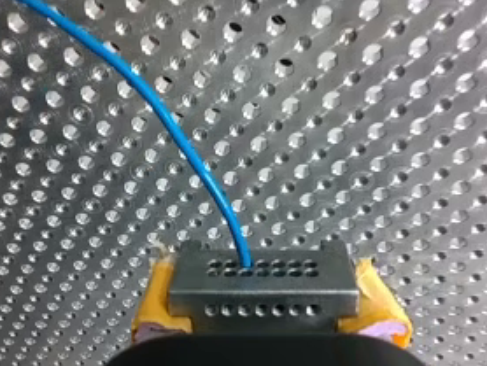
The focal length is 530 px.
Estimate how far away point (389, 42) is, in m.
0.23
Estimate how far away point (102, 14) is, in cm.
24.1
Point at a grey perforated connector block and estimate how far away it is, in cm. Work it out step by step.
Location: (288, 296)
Opposite edges: (170, 288), (356, 288)
Span in the image = 356 - 170 = 186 px
Actual span ≈ 4.3 cm
Depth = focal length × actual span / span in the image = 530 × 4.3 / 186 = 12.3 cm
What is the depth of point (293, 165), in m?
0.28
